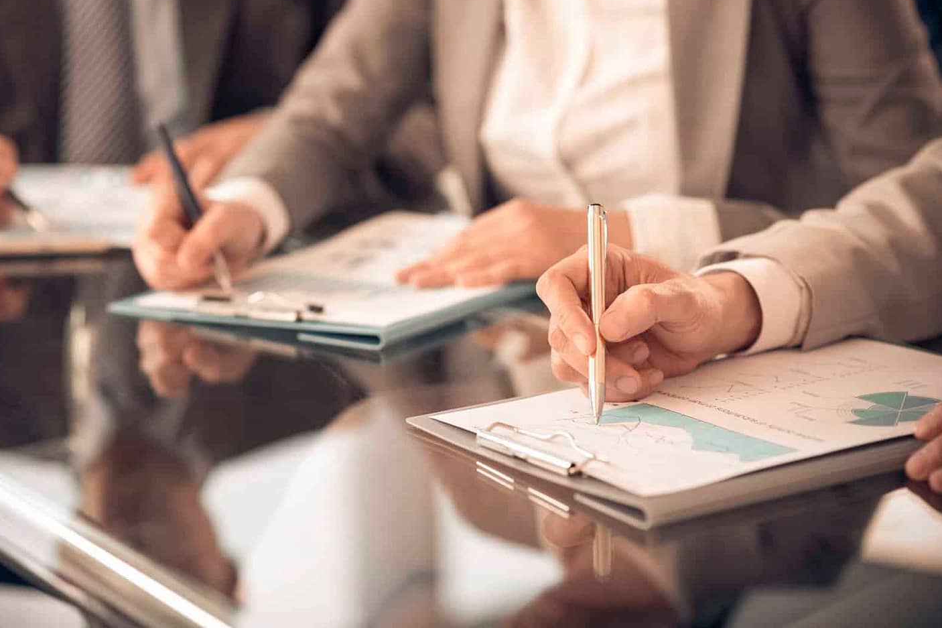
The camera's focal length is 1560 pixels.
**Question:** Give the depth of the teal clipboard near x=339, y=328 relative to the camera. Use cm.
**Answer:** 106.2 cm

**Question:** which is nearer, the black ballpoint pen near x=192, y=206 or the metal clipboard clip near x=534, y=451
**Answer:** the metal clipboard clip

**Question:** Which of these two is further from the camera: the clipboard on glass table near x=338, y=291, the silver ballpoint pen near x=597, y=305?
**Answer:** the clipboard on glass table

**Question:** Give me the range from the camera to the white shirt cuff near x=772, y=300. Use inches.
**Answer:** 37.0 in

